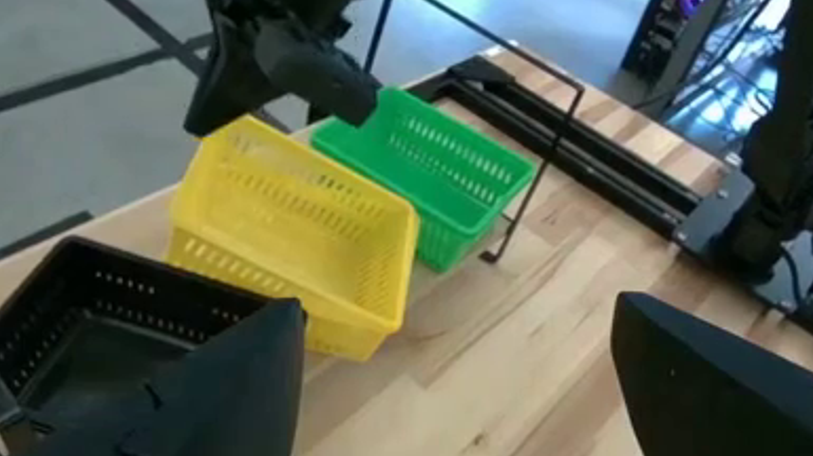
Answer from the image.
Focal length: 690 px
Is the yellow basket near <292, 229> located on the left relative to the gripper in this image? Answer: yep
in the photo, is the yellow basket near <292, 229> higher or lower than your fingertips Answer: higher
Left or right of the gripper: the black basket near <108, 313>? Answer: left
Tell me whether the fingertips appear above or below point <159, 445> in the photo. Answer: above
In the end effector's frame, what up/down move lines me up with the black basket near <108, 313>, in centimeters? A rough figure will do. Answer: 16 cm down
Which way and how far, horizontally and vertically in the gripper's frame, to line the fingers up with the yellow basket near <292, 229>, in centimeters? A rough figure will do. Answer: 9 cm to the left, 13 cm down
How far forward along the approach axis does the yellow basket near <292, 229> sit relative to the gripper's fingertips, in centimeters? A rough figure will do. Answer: approximately 38 cm
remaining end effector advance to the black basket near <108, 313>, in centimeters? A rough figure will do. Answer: approximately 29 cm
